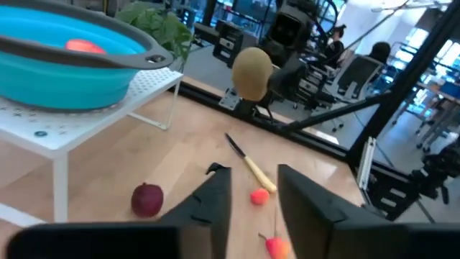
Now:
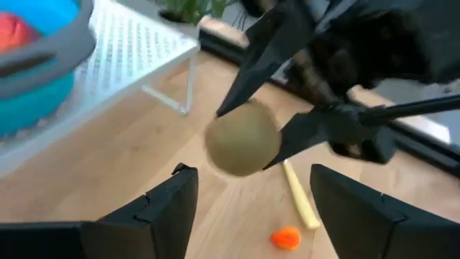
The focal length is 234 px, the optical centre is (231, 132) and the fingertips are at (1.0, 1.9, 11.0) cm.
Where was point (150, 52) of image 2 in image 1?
[157, 78]
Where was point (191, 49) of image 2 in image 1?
[179, 77]
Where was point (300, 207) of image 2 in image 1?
[262, 180]
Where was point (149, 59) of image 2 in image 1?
[158, 81]
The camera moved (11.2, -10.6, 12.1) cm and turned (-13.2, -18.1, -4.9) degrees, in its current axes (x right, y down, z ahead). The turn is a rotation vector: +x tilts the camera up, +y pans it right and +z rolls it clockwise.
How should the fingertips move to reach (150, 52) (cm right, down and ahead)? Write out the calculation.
In image 1: (157, 78)
Lens distortion: small
With the camera's turn undone = (157, 78) rotated by (13.2, 18.1, 4.9) degrees = (238, 17)
Shift in x = 238 - 150 = 88 px
Pixels from centre = 238 - 231 = 7 px
Depth = (focal length × move right - pixels from centre × move ahead) / shift = (234 × 11.2 - 7 × 12.1) / 88 = (2620.8 - 84.7) / 88 = 2536.1 / 88 = 28.8 cm
Right of the camera = (x - centre x) × depth / focal length = (150 - 231) × 28.8 / 234 = -10.0 cm
Down from the camera = (y - centre y) × depth / focal length = (52 - 132) × 28.8 / 234 = -9.8 cm
Offset = (right, down, depth) - fingertips = (-10.0, -9.8, 28.8) - (1.0, 1.9, 11.0) = (-11.0, -11.7, 17.8) cm
Would the fingertips close on that exact spot? no
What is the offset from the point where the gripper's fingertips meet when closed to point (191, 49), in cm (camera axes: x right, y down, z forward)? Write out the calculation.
In image 1: (179, 77)
Lens distortion: small
With the camera's turn undone = (179, 77) rotated by (13.2, 18.1, 4.9) degrees = (261, 15)
Shift in x = 261 - 191 = 70 px
Pixels from centre = 261 - 231 = 30 px
Depth = (focal length × move right - pixels from centre × move ahead) / shift = (234 × 11.2 - 30 × 12.1) / 70 = (2620.8 - 363) / 70 = 2257.8 / 70 = 32.3 cm
Right of the camera = (x - centre x) × depth / focal length = (191 - 231) × 32.3 / 234 = -5.5 cm
Down from the camera = (y - centre y) × depth / focal length = (49 - 132) × 32.3 / 234 = -11.5 cm
Offset = (right, down, depth) - fingertips = (-5.5, -11.5, 32.3) - (1.0, 1.9, 11.0) = (-6.5, -13.4, 21.3) cm
Would the fingertips close on that exact spot? no
